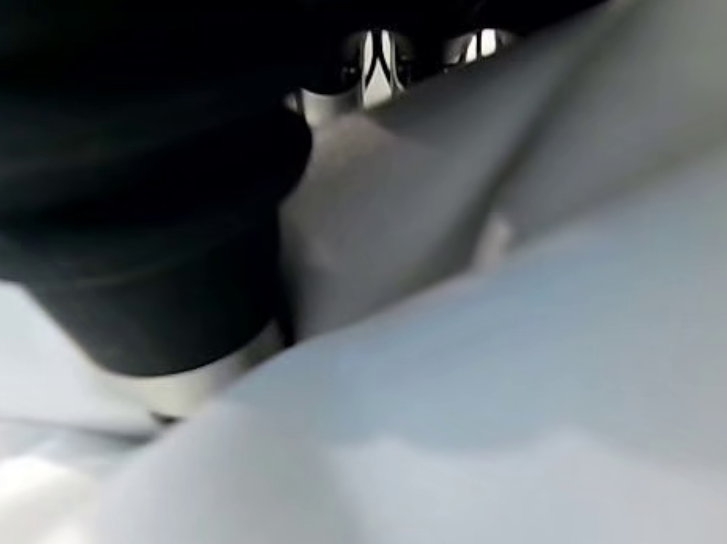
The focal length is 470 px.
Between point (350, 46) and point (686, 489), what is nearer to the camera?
point (686, 489)

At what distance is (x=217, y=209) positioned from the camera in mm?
75

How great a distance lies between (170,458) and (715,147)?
0.416 feet

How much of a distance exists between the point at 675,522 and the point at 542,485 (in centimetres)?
2.0

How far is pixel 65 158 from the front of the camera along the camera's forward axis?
0.063 meters

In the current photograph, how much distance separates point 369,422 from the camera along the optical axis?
8.8 centimetres

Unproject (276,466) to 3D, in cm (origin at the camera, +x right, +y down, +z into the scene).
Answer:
(-1.7, 3.7, 8.9)

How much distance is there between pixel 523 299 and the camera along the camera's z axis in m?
0.089

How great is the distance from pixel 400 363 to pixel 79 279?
2.22 inches

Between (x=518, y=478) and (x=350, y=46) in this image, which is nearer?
(x=518, y=478)

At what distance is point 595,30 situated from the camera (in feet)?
0.344

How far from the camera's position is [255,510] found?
0.085 metres

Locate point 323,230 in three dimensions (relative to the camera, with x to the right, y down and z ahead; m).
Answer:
(-0.009, -0.009, 0.106)

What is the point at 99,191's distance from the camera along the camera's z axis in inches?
2.74

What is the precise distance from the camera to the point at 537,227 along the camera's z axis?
102 millimetres

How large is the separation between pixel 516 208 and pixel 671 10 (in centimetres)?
5.1

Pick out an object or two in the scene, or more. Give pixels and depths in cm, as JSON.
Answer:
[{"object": "white sheet", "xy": [603, 382], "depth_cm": 8.2}]
